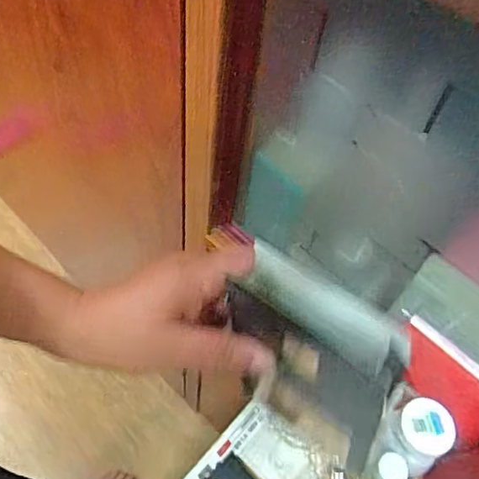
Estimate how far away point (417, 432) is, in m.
0.390
